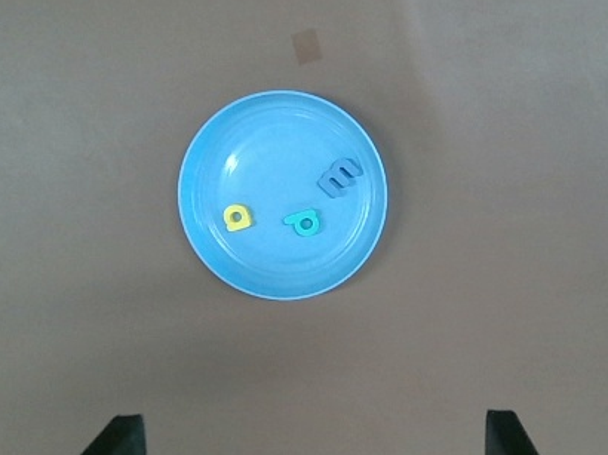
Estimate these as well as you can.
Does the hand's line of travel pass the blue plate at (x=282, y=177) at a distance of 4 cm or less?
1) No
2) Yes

1

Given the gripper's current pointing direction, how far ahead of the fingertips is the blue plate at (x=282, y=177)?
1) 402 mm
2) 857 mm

1

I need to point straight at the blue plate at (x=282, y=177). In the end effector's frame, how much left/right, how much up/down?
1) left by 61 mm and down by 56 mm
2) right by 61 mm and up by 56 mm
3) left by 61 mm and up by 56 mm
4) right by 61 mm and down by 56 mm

3

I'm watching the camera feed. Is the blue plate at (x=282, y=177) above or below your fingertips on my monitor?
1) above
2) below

1

